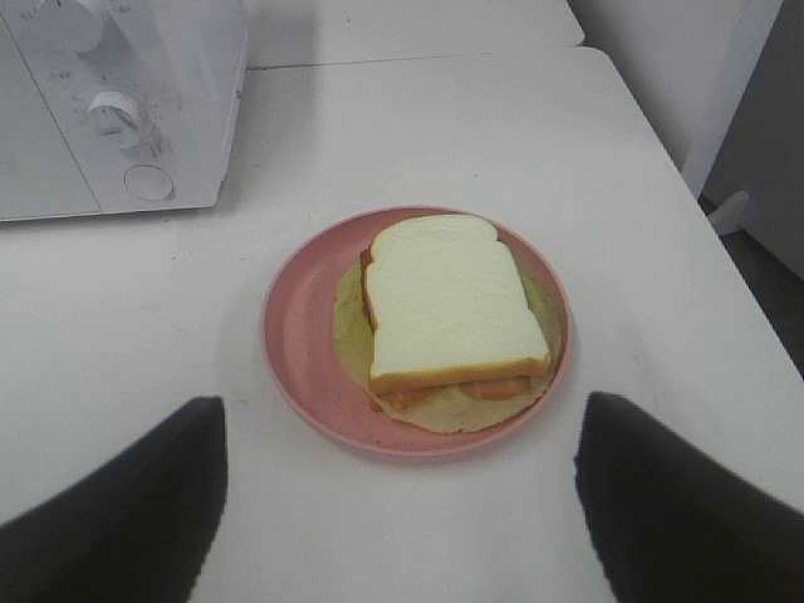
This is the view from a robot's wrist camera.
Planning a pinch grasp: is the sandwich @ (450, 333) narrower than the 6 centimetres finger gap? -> Nope
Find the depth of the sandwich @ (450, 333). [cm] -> 38.3
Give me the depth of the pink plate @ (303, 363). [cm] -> 42.3
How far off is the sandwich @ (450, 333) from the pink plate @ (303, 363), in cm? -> 10.7
